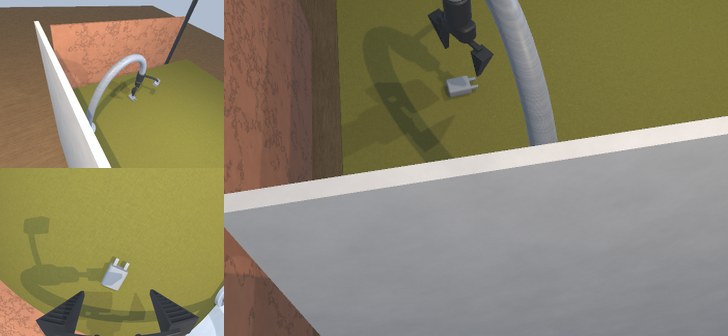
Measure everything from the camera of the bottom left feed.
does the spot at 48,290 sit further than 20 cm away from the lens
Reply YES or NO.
YES.
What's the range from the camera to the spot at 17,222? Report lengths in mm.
212 mm.
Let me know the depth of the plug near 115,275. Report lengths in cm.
21.8 cm.
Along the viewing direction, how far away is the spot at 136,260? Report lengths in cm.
23.0 cm.
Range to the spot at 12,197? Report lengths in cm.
19.4 cm.
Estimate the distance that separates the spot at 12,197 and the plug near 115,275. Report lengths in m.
0.319 m.
